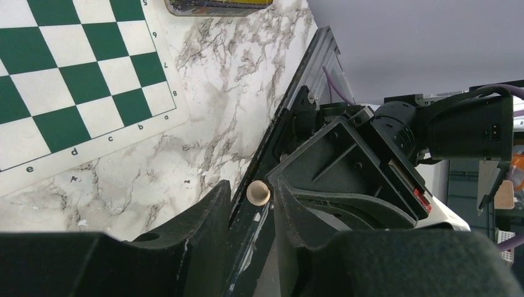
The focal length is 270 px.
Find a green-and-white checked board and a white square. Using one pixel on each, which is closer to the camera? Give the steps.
Green-and-white checked board: at (91, 94), depth ≈ 27.8 cm
White square: at (41, 85), depth ≈ 24.5 cm
Depths: 24.5 < 27.8
Closer to the camera: white square
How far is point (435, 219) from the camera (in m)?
0.21
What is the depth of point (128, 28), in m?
0.31
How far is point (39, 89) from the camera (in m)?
0.24
